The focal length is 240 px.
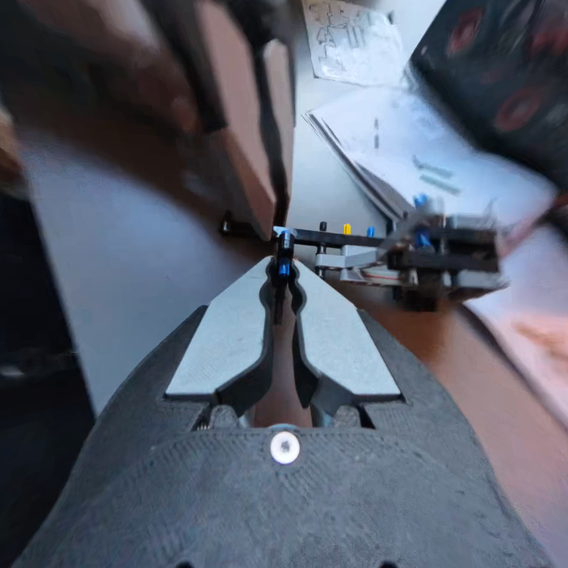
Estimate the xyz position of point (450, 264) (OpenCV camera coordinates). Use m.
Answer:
(0.080, -0.010, 0.115)

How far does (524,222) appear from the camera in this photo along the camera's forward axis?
188mm

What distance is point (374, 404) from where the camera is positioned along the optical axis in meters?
0.062

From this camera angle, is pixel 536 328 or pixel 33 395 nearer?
pixel 33 395

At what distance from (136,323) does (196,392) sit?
0.311 feet

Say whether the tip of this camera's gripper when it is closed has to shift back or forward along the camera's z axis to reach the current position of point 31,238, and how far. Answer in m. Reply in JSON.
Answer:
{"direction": "forward", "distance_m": 0.063}

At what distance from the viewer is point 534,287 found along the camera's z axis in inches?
7.74

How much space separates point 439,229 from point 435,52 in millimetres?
247

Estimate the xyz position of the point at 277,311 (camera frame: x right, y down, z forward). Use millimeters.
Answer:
(-4, 16, 142)

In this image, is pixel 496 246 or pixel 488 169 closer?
pixel 496 246

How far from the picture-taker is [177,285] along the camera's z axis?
0.480 ft

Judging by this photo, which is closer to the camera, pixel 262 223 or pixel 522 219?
pixel 262 223

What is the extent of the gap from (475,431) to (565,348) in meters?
0.111

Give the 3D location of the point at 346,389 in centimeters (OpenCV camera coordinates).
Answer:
(1.7, 2.9, 6.5)

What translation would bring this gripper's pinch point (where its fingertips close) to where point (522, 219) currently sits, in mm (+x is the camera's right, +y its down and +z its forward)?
(188, -36, 34)

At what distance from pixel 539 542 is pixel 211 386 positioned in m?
0.230

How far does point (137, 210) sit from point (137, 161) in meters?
0.037

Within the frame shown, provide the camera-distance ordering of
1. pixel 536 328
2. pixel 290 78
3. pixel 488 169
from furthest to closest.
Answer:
pixel 488 169, pixel 536 328, pixel 290 78

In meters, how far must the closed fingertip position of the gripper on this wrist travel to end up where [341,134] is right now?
0.136

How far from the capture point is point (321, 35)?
0.236 m

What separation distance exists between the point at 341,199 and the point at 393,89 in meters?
0.152

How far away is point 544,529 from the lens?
0.147 metres

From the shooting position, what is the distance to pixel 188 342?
0.260ft

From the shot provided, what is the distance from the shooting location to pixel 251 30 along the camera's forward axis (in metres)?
0.122

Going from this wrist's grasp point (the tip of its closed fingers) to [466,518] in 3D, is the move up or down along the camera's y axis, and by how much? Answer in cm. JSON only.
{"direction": "down", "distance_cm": 5.4}

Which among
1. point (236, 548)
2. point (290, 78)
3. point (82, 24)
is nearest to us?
point (236, 548)

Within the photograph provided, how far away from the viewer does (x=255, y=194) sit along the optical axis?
0.421 ft
